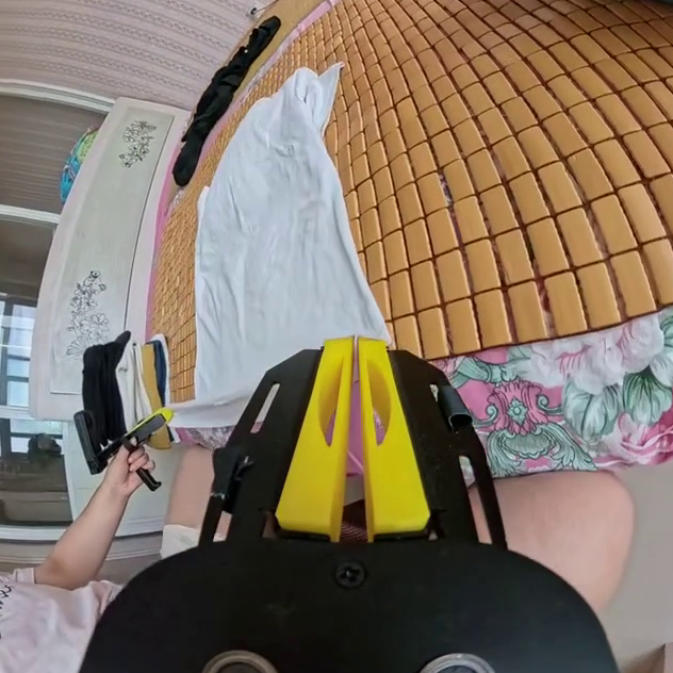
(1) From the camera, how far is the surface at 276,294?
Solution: 37.3 cm.
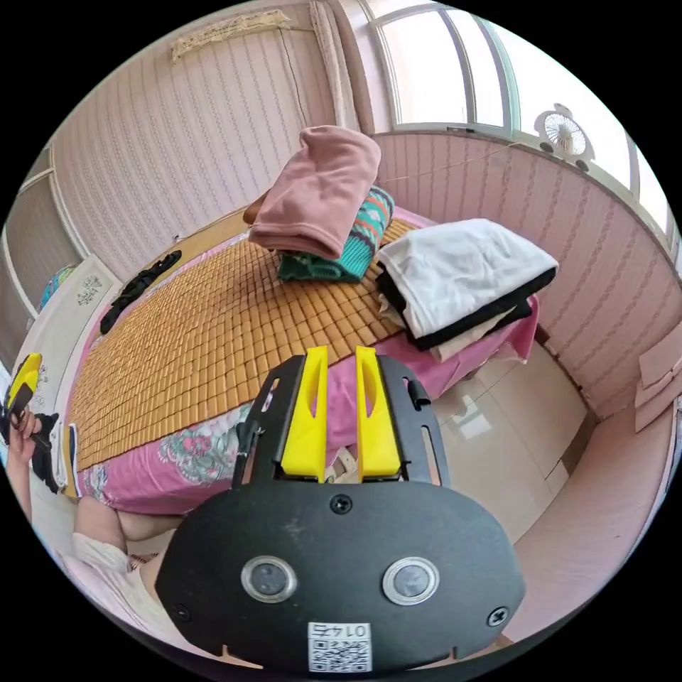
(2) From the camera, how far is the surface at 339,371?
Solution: 27.7 cm.
